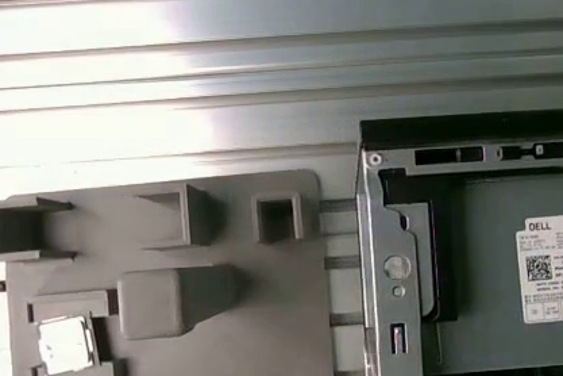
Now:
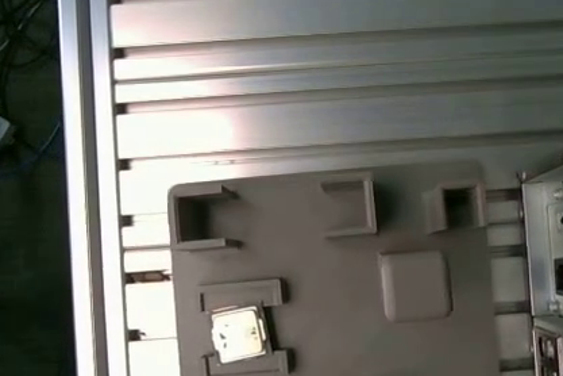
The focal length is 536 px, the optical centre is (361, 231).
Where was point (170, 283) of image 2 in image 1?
[5, 294]
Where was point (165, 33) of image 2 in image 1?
[5, 43]
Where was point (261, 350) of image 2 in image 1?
[87, 362]
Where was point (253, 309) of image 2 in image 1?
[80, 319]
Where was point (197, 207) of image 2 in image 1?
[31, 218]
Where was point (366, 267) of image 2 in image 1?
hidden
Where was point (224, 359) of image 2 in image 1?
[51, 370]
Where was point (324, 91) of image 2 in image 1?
[163, 101]
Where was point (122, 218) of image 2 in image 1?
out of view
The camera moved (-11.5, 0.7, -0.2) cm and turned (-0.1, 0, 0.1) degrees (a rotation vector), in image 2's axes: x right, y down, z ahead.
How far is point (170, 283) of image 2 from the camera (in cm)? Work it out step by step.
Same point in image 1: (5, 294)
Lens distortion: small
With the camera's turn undone = (5, 294) rotated by (0.1, 0, -0.1) degrees = (5, 294)
Disparity in x = 5 - 170 = -165 px
Pixels from centre = 5 - 361 = -356 px
Depth = (focal length · move right - pixels from centre · move ahead) / disparity = (536 · (-11.5) - (-356) · (-0.2)) / (-165) = (-6164 - 71.2) / (-165) = -6235.2 / (-165) = 37.8 cm
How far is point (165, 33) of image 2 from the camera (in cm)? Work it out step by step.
Same point in image 1: (5, 43)
Lens distortion: small
With the camera's turn undone = (5, 43) rotated by (0.1, 0, -0.1) degrees = (4, 43)
Disparity in x = 4 - 165 = -161 px
Pixels from centre = 4 - 361 = -357 px
Depth = (focal length · move right - pixels from centre · move ahead) / disparity = (536 · (-11.5) - (-357) · (-0.2)) / (-161) = (-6164 - 71.4) / (-161) = -6235.4 / (-161) = 38.7 cm
